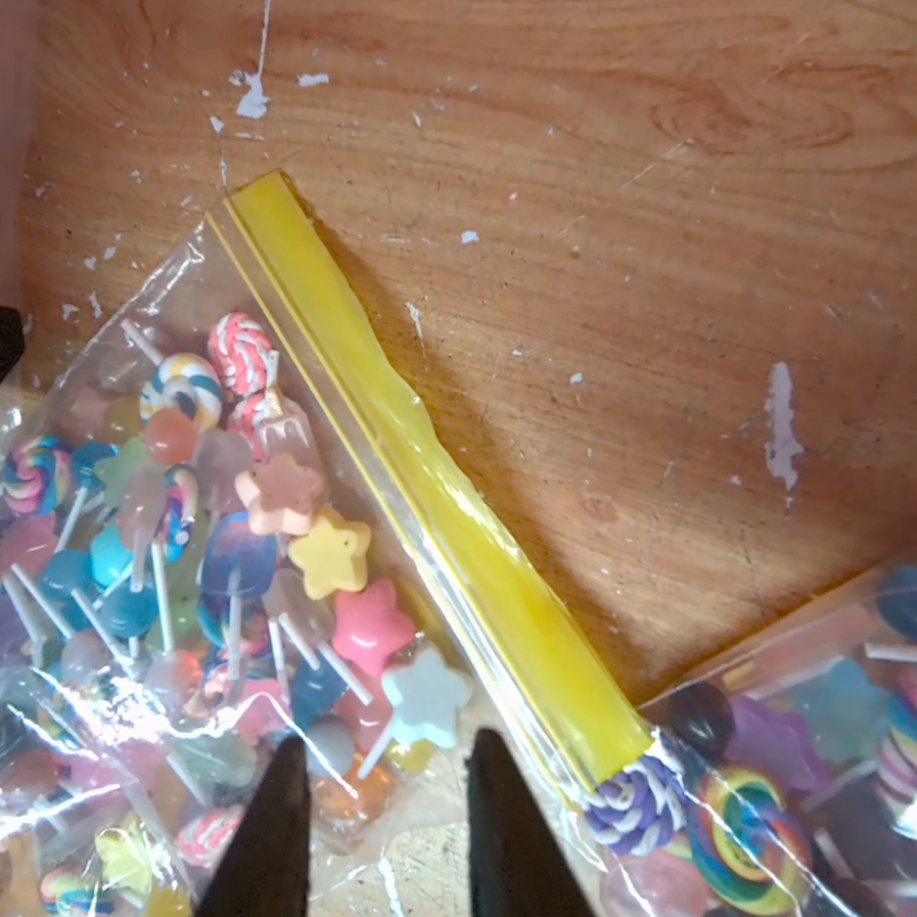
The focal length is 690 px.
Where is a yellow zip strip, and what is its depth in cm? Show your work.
Position in the image: (546, 665)
Edges: (230, 197), (611, 775)
Apparent size = √((611 − 230)² + (775 − 197)²) = 692 px
Actual size ≈ 17.7 cm
Depth = focal length × actual size / apparent size = 690 × 17.7 / 692 = 17.6 cm
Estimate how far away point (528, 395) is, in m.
0.188
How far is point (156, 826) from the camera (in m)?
0.198
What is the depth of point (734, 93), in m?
0.175
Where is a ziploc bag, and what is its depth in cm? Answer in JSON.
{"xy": [61, 724], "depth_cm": 20.0}
